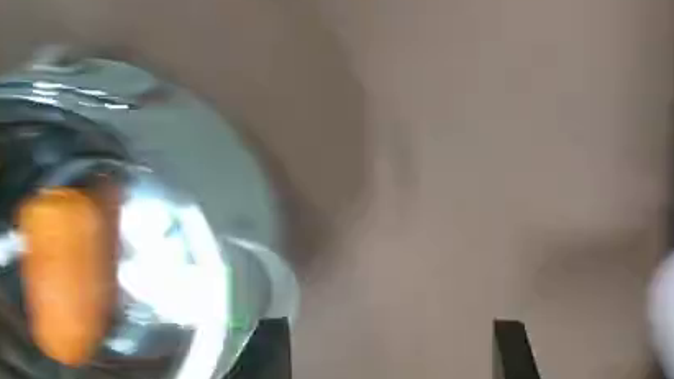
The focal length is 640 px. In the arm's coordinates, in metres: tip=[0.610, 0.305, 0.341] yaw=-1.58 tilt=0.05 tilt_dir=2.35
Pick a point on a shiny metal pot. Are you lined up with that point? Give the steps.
Shiny metal pot: at (71, 120)
Going straight down, the gripper lands at: (435, 125)
Gap right in the image ≈ -0.213 m
Gap up in the image ≈ 0.024 m
Image right, in the arm's axes = (cos(yaw), sin(yaw)) = (cos(-1.58), sin(-1.58)) = (-0.009, -1.000)
Image up, in the arm's axes = (-sin(yaw), cos(yaw)) = (1.000, -0.009)
Move = gap right * image right + gap up * image up = -0.213 * (-0.009, -1.000) + 0.024 * (1.000, -0.009) = (0.026, 0.213) m
New position = tip + move = (0.610, 0.305) + (0.026, 0.213) = (0.636, 0.518) m
Distance to move = sqrt(0.026^2 + 0.213^2) = 0.215 m
Lined up (within 0.02 m)? 0.215 >= 0.02, so no
